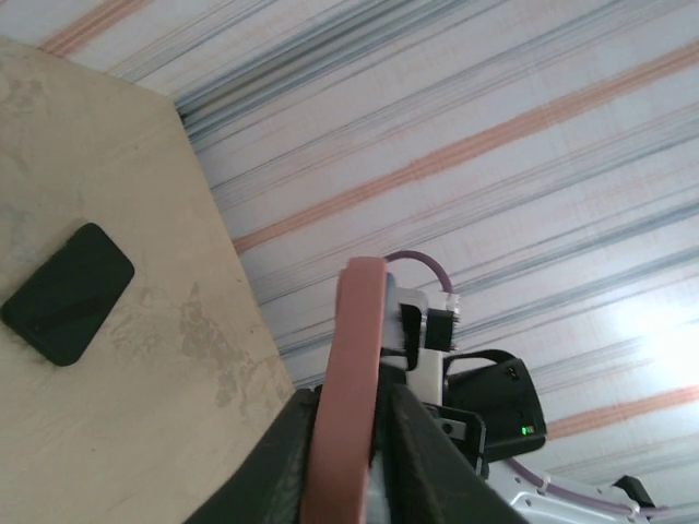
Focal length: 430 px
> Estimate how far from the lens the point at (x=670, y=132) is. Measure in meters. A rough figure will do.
0.66
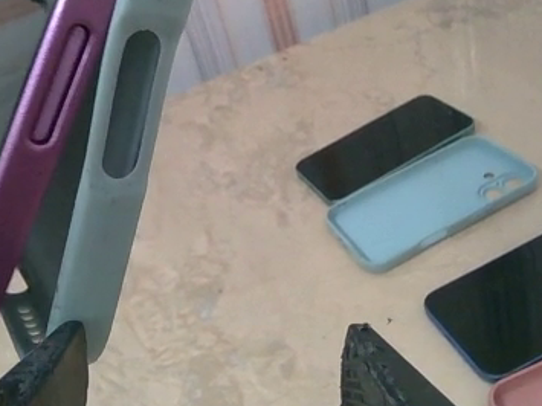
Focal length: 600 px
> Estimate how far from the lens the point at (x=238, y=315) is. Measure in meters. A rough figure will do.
0.44
